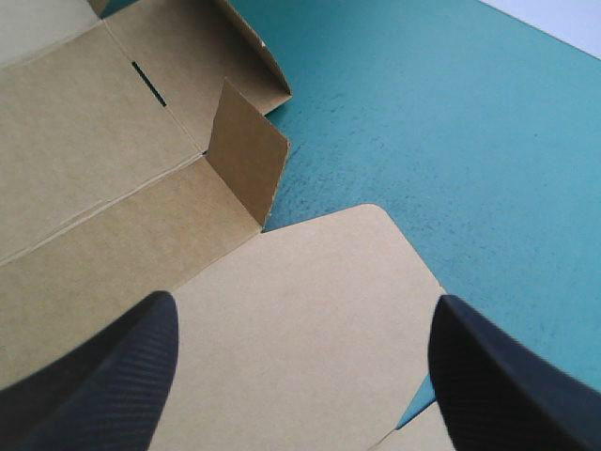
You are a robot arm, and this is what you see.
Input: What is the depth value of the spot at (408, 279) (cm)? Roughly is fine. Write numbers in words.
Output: Forty centimetres
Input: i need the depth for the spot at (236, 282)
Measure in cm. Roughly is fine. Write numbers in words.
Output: Thirty-eight centimetres
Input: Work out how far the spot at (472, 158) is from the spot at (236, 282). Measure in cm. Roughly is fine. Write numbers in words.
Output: Twenty-six centimetres
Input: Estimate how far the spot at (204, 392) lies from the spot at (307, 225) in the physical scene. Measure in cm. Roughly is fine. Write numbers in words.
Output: Sixteen centimetres
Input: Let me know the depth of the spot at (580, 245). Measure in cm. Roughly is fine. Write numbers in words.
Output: Forty-three centimetres
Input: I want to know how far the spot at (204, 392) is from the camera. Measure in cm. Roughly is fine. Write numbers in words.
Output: Thirty-five centimetres
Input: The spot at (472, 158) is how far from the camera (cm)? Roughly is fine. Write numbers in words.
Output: Forty-five centimetres
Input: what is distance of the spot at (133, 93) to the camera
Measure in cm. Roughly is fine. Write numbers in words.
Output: Forty-four centimetres
